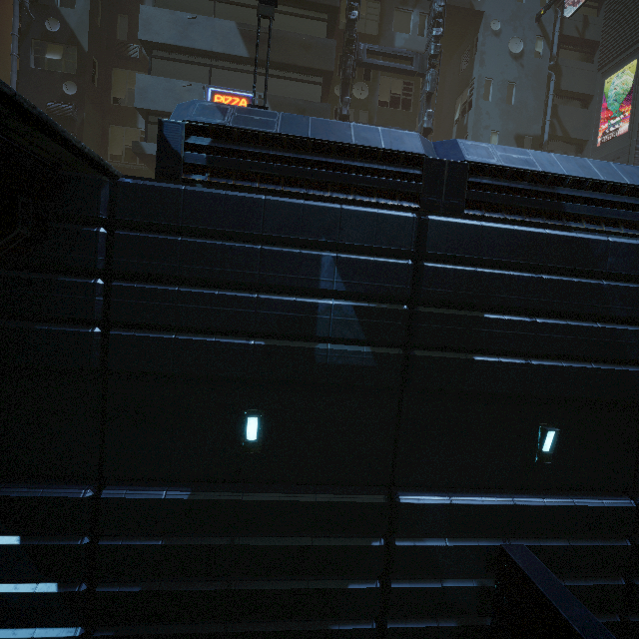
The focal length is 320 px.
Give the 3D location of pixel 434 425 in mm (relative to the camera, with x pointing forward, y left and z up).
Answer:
(7039, -2541, -2343)

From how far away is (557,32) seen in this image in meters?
19.8

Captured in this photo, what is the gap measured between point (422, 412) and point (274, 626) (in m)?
5.48

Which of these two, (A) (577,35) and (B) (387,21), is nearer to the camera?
(B) (387,21)

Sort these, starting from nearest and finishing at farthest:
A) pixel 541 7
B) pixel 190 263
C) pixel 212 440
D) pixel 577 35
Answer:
pixel 190 263, pixel 212 440, pixel 541 7, pixel 577 35

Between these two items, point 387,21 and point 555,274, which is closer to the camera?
point 555,274

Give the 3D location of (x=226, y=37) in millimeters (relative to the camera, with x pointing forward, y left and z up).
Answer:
(14883, 4349, 13139)

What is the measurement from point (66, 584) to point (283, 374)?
19.3 ft

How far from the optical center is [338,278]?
21.0 feet

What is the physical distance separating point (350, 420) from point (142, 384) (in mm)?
4303

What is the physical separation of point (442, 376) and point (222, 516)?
211 inches

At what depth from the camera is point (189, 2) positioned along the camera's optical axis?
589 inches

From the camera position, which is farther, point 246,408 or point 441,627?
point 441,627

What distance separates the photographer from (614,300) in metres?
7.09

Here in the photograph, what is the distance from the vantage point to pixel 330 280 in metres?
6.39

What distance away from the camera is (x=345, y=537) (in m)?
6.84

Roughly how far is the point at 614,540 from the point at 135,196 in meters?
12.9

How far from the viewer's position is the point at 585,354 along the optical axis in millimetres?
7094

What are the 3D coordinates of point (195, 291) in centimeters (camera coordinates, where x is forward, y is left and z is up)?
(613, 239, 55)

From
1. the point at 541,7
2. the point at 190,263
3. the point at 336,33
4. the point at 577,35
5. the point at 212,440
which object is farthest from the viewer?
the point at 577,35

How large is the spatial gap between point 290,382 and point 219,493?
8.65ft

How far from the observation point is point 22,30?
50.2 ft

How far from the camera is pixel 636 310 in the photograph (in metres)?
7.16
